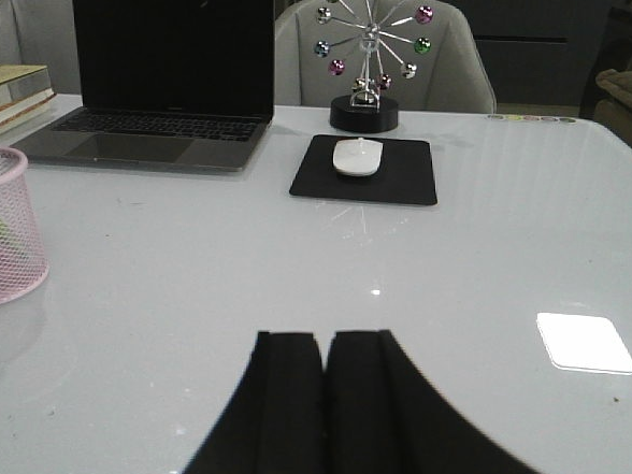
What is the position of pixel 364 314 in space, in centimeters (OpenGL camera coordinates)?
(3.7, -5.9, -40.6)

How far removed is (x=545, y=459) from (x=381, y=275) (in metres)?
0.192

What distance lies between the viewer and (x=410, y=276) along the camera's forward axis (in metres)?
0.451

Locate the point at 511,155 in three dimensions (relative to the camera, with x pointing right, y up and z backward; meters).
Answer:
(0.259, 0.109, -0.706)

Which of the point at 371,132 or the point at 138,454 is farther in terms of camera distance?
the point at 371,132

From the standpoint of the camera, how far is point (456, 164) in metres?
0.672

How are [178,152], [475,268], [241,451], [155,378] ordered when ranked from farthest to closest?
[178,152], [475,268], [155,378], [241,451]

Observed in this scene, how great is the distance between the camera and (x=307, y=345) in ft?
0.352

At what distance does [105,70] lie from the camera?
2.641 ft

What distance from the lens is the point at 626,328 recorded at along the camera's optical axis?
398 mm

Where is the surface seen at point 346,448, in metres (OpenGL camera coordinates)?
(0.005, -0.032, -0.080)

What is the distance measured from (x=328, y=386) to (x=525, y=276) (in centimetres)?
39.9

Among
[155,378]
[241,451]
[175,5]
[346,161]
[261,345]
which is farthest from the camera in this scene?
[175,5]

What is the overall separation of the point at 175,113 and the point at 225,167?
0.748 ft

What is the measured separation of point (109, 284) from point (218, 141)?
321 mm

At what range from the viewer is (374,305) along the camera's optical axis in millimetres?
416

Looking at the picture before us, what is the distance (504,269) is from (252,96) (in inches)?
19.11

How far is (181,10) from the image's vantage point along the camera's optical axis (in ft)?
2.506

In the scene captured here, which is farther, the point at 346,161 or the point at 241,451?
the point at 346,161

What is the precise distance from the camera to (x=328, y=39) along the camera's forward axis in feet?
3.294

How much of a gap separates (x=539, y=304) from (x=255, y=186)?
0.326m

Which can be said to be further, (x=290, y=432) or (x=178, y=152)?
(x=178, y=152)

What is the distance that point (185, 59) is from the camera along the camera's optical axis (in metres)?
0.787
